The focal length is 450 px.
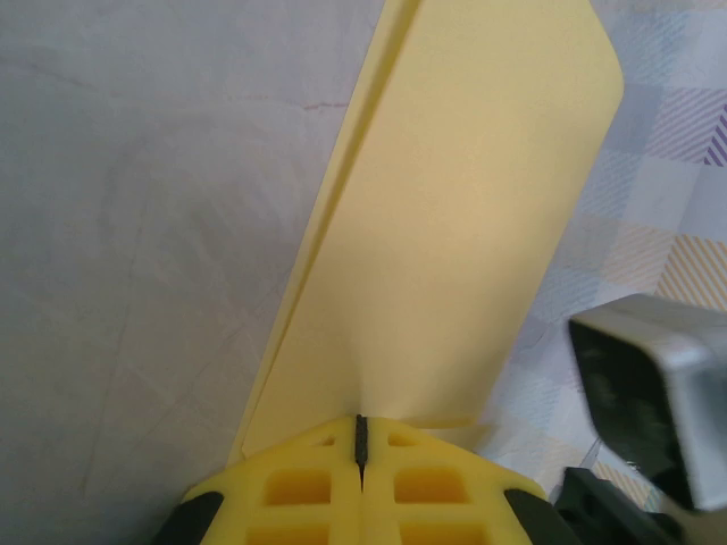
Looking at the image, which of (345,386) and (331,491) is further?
(345,386)

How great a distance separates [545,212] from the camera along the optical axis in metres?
0.138

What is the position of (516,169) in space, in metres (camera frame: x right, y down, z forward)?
(0.041, -0.027, 0.113)

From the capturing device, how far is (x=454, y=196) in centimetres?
9.5

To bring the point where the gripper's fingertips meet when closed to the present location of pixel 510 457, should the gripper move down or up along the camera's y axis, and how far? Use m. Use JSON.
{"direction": "down", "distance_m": 0.055}

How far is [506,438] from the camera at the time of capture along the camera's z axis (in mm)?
201

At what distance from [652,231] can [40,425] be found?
16.34 inches

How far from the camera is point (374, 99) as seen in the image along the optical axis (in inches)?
2.70

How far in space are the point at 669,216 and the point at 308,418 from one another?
45.5 centimetres

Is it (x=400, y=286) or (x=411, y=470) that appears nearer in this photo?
(x=411, y=470)

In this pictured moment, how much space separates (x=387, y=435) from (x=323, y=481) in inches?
0.63

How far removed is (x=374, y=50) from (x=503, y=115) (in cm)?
4.6

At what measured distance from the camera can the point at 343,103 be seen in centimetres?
6.4

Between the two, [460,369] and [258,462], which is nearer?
[258,462]

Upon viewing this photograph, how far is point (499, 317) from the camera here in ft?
0.447

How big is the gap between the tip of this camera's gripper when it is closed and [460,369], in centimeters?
4.5

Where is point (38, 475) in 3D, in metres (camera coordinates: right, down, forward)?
(-0.034, 0.022, 0.047)

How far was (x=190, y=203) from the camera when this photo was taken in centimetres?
5.1

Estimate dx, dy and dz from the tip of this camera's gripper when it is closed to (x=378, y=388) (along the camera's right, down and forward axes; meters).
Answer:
(0.004, -0.010, 0.004)

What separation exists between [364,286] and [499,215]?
0.166 feet

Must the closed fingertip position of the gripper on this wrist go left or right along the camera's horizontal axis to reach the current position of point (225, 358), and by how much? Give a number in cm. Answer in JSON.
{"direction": "left", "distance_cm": 1.9}

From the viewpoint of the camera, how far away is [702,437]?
0.094m

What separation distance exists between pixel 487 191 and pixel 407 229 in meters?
0.031

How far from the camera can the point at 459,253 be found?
10.4 cm

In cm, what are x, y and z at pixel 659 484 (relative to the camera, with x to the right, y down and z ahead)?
(7.4, 5.1, 10.8)

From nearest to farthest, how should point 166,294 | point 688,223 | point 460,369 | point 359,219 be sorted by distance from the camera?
point 166,294
point 359,219
point 460,369
point 688,223

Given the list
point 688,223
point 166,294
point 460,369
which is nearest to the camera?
point 166,294
